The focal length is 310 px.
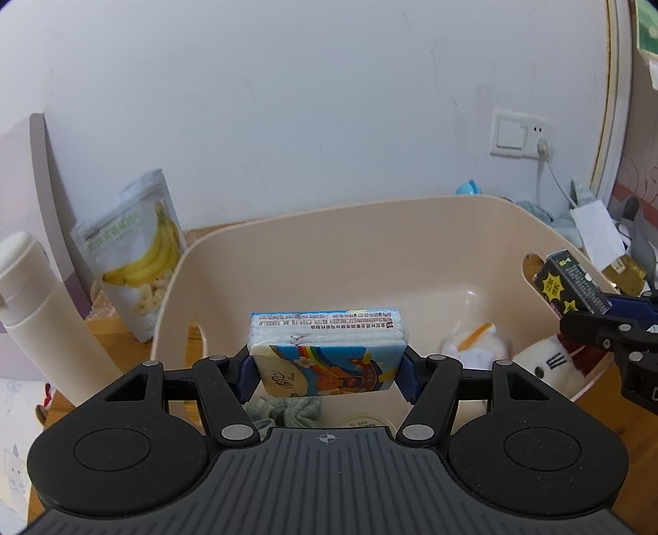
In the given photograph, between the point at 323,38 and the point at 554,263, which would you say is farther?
the point at 323,38

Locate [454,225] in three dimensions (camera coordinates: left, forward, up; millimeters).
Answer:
(-122, 279, 44)

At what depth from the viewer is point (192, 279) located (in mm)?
210

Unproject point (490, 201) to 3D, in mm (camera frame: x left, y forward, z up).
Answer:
(-156, 262, 67)

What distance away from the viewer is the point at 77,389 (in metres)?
0.180

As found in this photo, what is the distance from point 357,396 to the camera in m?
0.239

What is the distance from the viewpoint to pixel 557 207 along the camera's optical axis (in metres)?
0.594

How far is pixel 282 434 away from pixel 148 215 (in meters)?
0.288

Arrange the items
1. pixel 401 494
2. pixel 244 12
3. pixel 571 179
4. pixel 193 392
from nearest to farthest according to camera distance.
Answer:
pixel 401 494 < pixel 193 392 < pixel 244 12 < pixel 571 179

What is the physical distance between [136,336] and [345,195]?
377mm

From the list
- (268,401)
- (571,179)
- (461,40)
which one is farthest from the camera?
(571,179)

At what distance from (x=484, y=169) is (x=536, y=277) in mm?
434

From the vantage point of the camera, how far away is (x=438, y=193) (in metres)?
0.526

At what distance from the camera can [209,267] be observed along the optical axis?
23.2 centimetres

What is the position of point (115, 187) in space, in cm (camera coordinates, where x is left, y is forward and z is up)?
(35.4, 40.9, 13.8)

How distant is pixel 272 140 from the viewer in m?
0.427

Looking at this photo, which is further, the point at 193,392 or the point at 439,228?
the point at 439,228

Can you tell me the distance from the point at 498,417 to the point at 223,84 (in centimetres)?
46.6

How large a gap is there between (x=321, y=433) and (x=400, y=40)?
494 millimetres

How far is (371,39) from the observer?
35.3cm

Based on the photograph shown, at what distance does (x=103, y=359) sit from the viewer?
0.690 feet

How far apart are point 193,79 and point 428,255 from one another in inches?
15.47

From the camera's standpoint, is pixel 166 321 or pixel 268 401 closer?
pixel 166 321
